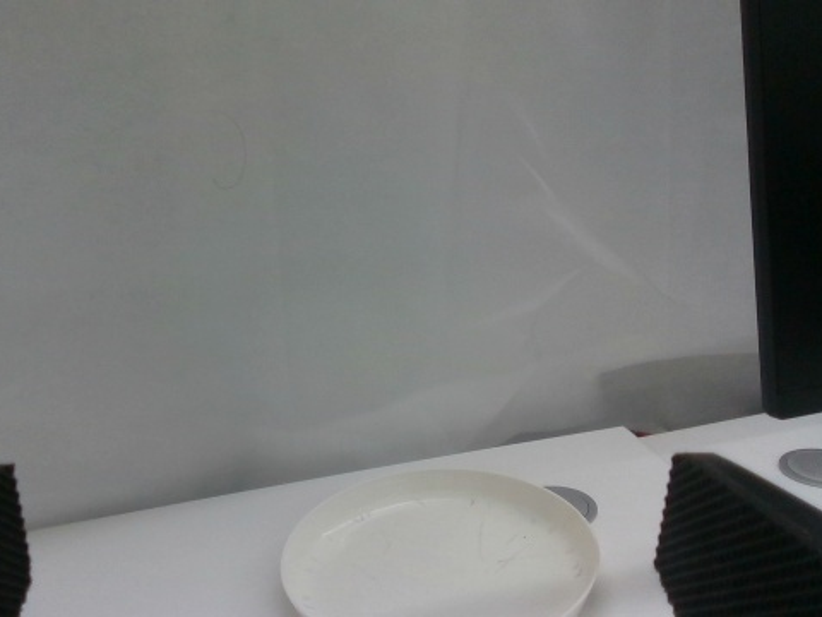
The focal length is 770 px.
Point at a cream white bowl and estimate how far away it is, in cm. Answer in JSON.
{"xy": [442, 547], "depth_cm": 49.4}
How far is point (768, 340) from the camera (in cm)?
43.1
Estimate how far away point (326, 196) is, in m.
0.585
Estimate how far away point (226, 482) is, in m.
0.632
